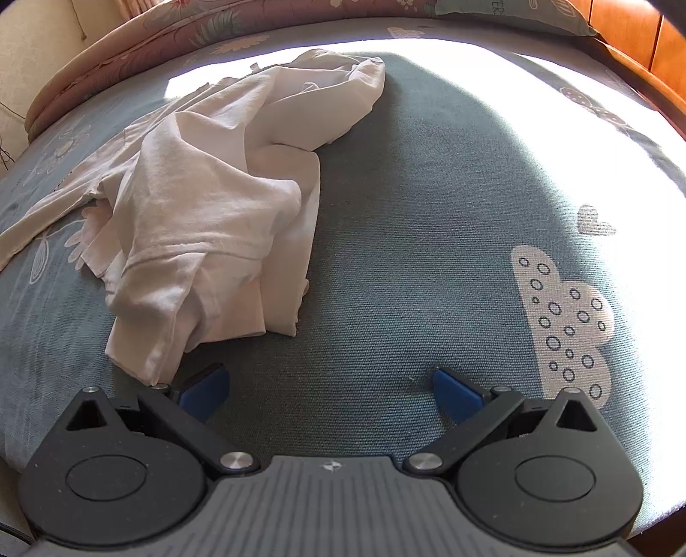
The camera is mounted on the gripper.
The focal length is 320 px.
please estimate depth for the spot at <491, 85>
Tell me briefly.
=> 30.1 centimetres, roughly.
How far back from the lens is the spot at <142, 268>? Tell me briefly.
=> Close to 11.2 centimetres.
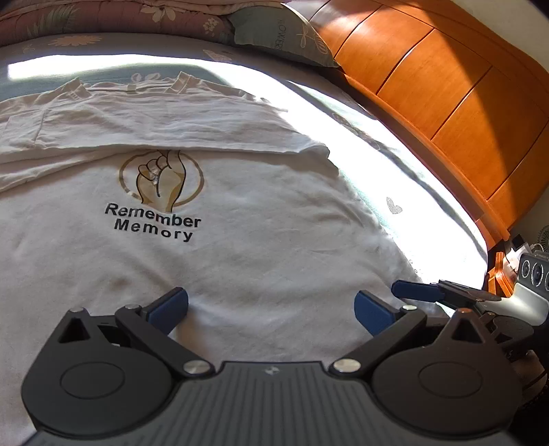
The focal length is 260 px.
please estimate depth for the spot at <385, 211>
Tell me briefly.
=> 33.8 centimetres, roughly.
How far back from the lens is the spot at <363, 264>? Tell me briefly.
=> Close to 24.5 centimetres.
